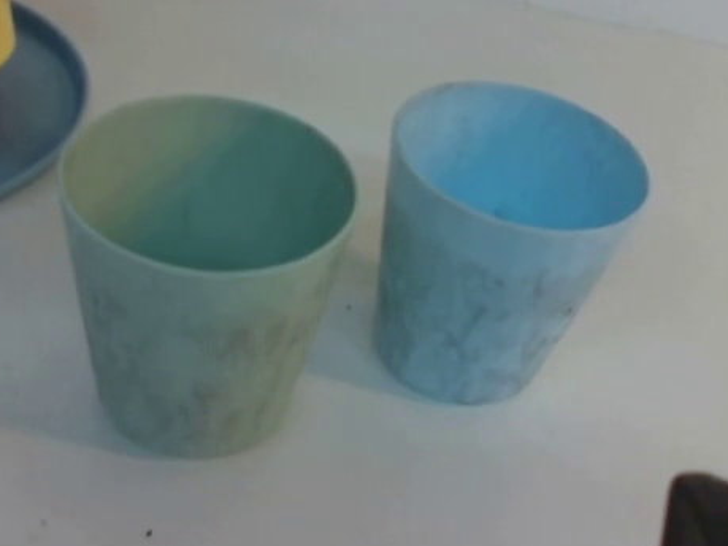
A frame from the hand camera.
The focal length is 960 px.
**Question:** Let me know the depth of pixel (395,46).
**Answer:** Somewhere near 20.5in.

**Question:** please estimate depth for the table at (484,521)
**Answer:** Depth: 11.6in.

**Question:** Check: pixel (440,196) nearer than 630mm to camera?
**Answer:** Yep

